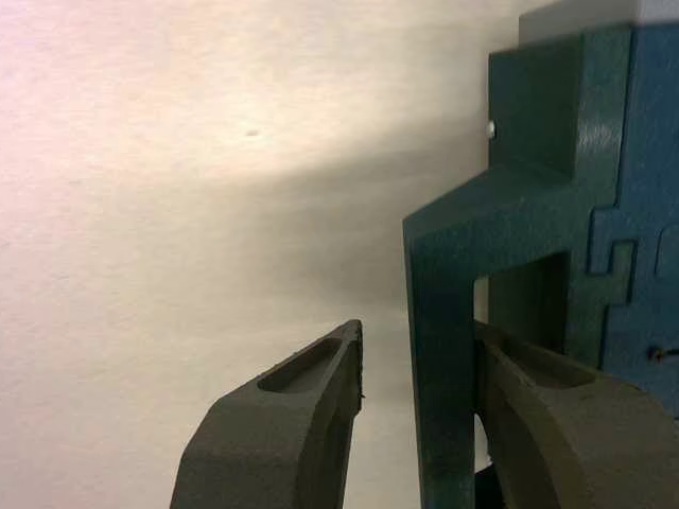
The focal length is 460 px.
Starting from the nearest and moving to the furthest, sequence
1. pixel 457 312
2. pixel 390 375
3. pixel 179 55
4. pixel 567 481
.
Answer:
pixel 567 481, pixel 457 312, pixel 179 55, pixel 390 375

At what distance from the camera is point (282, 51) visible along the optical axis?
0.174 metres

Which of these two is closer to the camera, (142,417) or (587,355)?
(587,355)

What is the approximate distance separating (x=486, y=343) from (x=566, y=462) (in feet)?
0.136

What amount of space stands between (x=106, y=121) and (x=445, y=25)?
5.32 inches

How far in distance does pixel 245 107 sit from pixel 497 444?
5.80 inches

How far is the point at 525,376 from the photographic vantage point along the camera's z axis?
0.089m

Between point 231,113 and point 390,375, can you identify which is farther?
point 390,375

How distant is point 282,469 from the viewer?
70mm

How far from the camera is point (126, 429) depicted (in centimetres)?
23.8

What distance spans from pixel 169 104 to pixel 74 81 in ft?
0.115

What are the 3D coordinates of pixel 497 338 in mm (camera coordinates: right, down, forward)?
(40, 21, 112)

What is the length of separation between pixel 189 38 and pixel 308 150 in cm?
5.8

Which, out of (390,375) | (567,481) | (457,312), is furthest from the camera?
(390,375)

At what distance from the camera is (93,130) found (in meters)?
0.188

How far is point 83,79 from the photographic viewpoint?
182 millimetres

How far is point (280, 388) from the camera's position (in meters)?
0.092

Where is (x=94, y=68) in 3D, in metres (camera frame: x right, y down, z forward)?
(-0.091, -0.070, 0.180)

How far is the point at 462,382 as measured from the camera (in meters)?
0.110

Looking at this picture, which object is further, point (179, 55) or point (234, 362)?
point (234, 362)

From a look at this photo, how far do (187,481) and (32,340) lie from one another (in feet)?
0.627

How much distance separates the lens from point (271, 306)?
0.693 feet

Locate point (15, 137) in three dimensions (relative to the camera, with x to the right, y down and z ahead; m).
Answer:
(-0.126, -0.046, 0.191)
